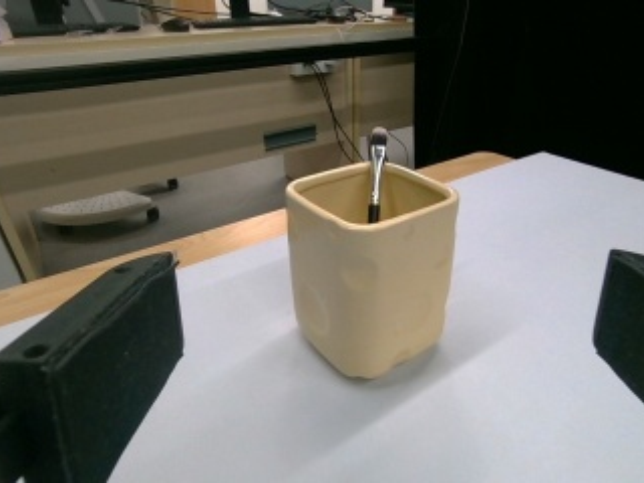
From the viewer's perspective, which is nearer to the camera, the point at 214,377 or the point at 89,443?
the point at 89,443

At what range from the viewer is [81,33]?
1.32m

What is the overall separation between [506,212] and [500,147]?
1.10 metres

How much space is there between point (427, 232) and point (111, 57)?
1209mm

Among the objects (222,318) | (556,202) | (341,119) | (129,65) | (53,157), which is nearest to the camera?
(222,318)

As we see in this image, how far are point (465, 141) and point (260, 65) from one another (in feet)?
2.58

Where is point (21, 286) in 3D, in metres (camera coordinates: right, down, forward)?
(-0.276, 0.042, 0.411)

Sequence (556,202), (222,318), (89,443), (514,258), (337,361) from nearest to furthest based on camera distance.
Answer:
(89,443) → (337,361) → (222,318) → (514,258) → (556,202)

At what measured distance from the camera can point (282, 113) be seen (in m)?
1.54

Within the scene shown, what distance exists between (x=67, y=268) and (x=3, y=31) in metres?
0.79

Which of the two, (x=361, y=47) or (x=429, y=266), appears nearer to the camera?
(x=429, y=266)

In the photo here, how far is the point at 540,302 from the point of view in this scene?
1.070 feet

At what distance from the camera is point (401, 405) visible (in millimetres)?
251

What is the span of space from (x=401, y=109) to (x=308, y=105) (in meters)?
0.45

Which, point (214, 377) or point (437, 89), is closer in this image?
point (214, 377)

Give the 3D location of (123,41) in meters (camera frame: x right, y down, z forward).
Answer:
(-0.523, -0.530, 1.172)

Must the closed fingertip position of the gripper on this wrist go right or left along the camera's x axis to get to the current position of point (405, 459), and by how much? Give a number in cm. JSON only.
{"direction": "right", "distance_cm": 2.8}

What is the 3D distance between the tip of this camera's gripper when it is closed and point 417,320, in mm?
157

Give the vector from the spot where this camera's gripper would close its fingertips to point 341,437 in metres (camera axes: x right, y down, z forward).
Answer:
(-0.004, 0.098, 0.122)

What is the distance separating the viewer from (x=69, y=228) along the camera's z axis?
1.87 metres

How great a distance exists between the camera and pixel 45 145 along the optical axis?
47.76 inches

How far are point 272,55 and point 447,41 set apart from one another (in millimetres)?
572

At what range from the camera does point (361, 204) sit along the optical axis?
0.30 m

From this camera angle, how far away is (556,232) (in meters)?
0.42

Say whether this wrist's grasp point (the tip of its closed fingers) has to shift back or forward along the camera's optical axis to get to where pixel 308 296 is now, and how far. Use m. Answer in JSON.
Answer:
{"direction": "forward", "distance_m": 0.151}

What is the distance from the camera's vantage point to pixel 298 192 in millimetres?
264

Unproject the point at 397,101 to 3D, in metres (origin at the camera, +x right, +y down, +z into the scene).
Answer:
(0.311, -0.572, 1.773)
